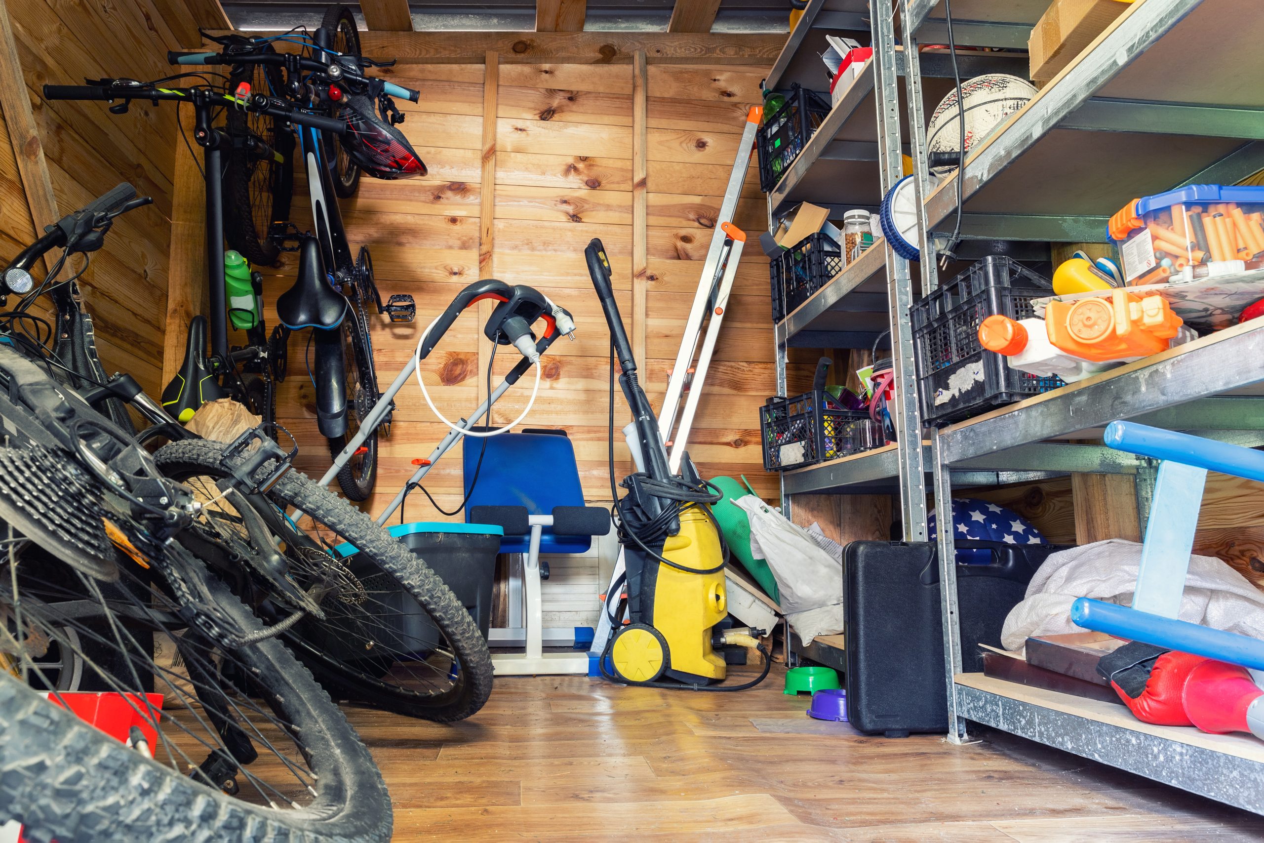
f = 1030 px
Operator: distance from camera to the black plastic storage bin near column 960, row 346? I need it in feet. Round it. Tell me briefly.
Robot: It's about 7ft away.
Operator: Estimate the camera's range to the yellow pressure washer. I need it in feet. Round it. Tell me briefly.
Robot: About 9ft.
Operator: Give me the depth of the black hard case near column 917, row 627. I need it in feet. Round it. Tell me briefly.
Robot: It's 8ft away.
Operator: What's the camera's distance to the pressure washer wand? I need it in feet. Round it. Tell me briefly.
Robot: About 10ft.
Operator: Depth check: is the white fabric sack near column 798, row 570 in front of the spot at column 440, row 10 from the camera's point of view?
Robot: Yes.
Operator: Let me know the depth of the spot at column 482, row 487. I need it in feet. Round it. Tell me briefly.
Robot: Somewhere near 11ft.
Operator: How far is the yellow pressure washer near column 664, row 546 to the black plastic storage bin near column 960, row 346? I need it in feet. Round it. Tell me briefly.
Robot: About 3ft apart.
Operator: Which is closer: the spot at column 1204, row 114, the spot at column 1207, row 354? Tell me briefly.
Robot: The nearer one is the spot at column 1207, row 354.
